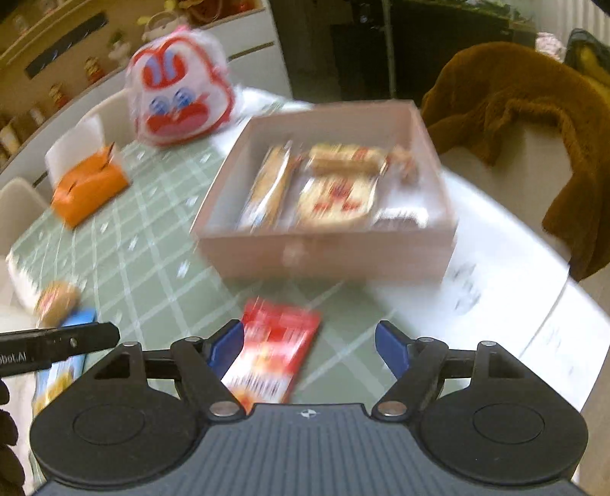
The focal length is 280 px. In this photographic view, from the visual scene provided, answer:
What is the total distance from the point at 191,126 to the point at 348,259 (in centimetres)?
40.1

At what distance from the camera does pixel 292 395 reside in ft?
0.602

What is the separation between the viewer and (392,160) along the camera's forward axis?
295mm

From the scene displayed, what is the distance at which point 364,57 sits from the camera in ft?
5.678

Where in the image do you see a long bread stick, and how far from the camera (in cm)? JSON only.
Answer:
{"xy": [267, 191], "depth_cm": 27.4}

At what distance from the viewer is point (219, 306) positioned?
24.1 cm

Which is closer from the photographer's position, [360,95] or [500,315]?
[500,315]

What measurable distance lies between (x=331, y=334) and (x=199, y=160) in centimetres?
34.5

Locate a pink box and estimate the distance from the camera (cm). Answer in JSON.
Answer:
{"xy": [328, 248], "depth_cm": 19.8}

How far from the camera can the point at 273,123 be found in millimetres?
312

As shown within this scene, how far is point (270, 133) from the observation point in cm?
32.0

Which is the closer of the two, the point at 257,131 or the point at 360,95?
the point at 257,131

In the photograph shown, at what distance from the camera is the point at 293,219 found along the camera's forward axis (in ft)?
0.915

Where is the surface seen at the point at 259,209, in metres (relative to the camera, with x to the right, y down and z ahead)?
(-0.045, -0.046, 0.262)

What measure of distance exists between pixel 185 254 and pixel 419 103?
2.241 metres

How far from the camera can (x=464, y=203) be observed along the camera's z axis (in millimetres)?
256

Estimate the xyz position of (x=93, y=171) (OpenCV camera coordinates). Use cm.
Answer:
(-37.4, -15.0, 37.4)

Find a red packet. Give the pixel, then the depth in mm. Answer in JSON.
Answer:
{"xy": [273, 355], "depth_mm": 194}

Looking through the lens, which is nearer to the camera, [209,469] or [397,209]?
[209,469]

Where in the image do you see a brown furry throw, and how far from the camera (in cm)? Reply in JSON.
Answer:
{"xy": [526, 99], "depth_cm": 34.4}
